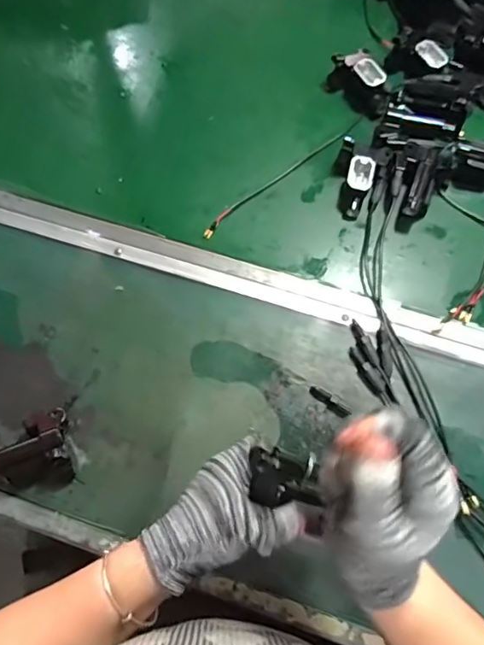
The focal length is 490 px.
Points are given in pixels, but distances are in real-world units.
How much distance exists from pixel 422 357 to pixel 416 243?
0.13m

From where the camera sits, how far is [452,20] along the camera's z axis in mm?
636

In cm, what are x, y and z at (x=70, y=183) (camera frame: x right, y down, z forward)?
(-20.8, -16.8, 60.3)

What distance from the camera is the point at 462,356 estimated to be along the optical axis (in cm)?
50.6

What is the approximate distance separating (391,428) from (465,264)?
1.188 feet

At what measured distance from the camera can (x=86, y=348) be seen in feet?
1.70

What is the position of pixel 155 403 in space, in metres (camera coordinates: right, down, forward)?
(-0.087, 0.082, 0.496)

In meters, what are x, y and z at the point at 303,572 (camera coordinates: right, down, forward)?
(0.055, 0.225, 0.437)

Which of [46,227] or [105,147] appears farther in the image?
[105,147]

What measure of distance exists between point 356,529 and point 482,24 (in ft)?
2.19

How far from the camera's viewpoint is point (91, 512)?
1.521 ft

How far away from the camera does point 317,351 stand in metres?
0.51

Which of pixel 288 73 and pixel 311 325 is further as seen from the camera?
pixel 288 73

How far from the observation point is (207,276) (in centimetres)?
54.5

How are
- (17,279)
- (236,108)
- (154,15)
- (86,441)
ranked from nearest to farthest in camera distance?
1. (86,441)
2. (17,279)
3. (236,108)
4. (154,15)

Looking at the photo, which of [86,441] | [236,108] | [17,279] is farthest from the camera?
[236,108]

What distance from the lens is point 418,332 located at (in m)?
0.52

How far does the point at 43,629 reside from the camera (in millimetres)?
333

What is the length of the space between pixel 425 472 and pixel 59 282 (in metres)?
0.43

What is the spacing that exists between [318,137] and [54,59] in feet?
1.29

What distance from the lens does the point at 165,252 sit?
557mm

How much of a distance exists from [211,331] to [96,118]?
1.116ft
